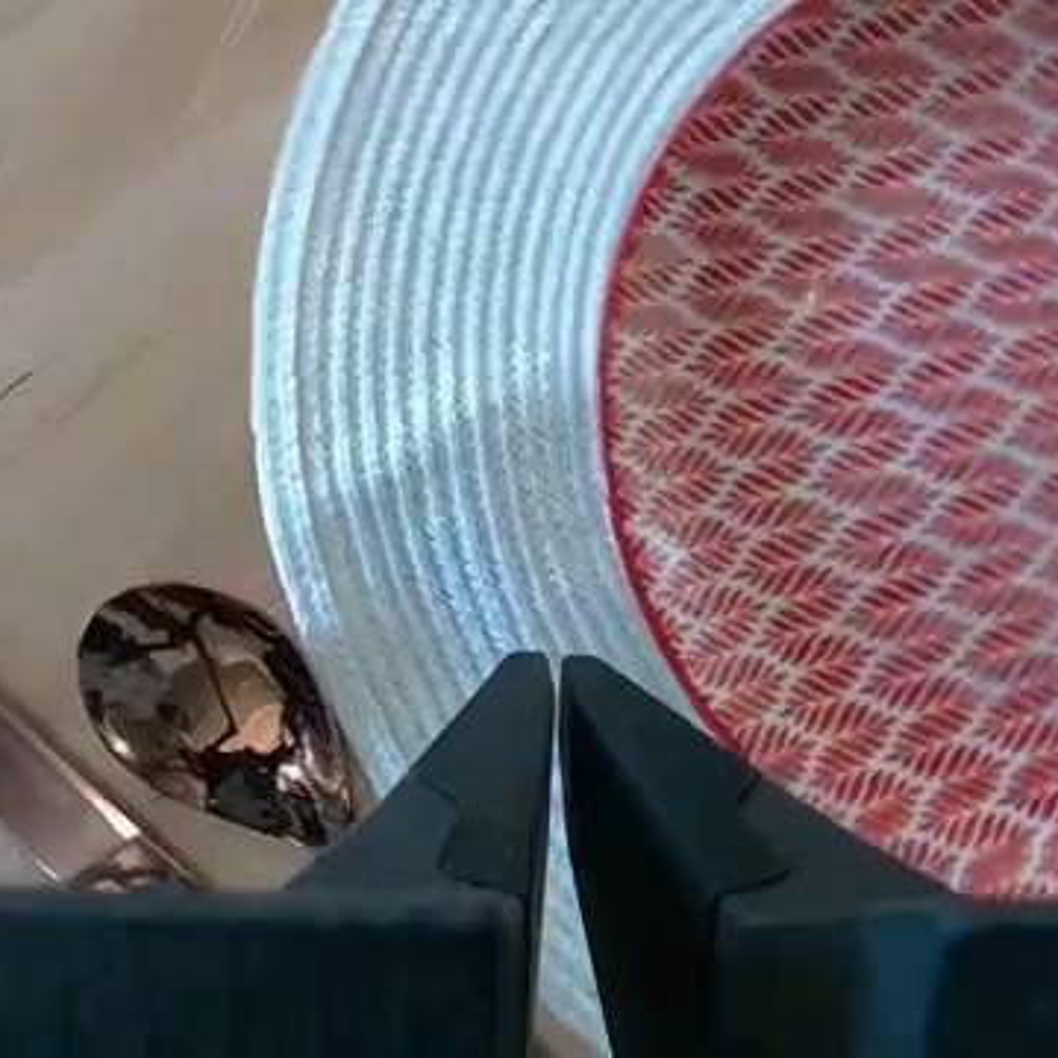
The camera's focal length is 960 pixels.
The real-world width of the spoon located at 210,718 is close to 3.8 centimetres.
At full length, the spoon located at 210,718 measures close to 5.6 centimetres.
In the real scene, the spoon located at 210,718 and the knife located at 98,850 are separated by 4.5 centimetres, point to point.
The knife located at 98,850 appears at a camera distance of 19.6 centimetres.
